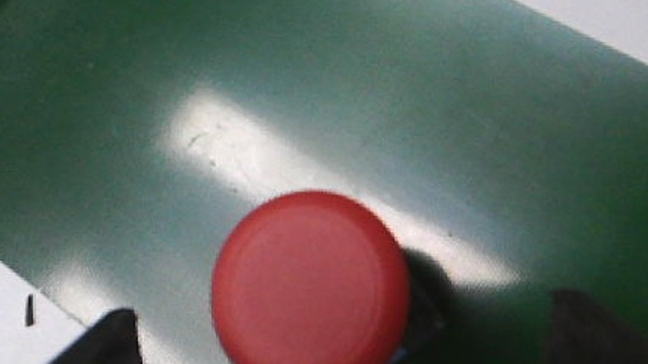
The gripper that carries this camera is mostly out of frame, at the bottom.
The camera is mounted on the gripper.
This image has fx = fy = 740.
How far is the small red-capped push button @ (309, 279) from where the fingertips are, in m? 0.019 m
